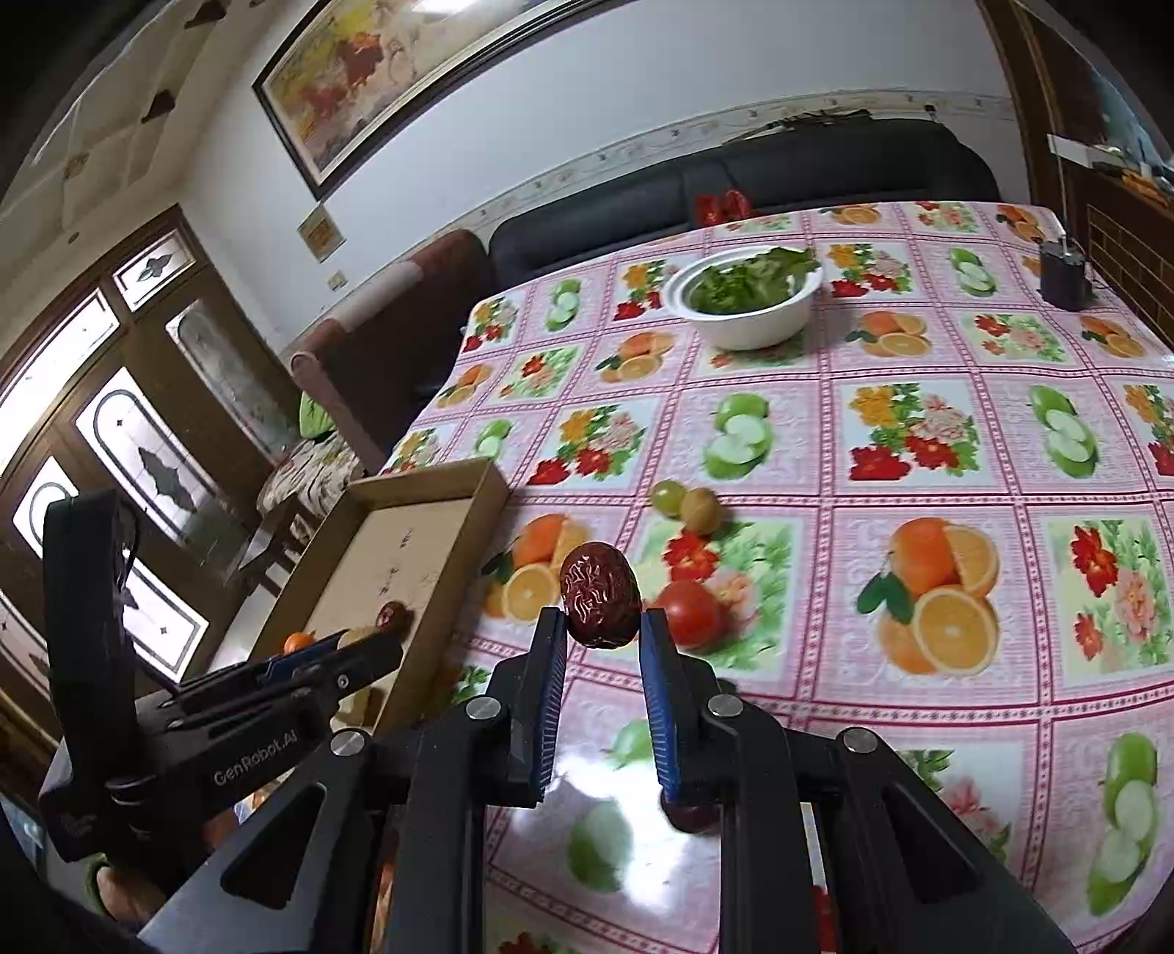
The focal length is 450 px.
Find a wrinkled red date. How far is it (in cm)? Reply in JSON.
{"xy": [596, 581], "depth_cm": 12.3}
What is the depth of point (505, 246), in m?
1.51
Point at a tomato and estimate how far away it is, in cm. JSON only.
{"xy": [695, 614], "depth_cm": 20.2}
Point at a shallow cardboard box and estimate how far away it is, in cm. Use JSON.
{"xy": [409, 538], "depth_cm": 37.5}
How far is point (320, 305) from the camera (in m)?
2.27
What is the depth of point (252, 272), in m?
2.13
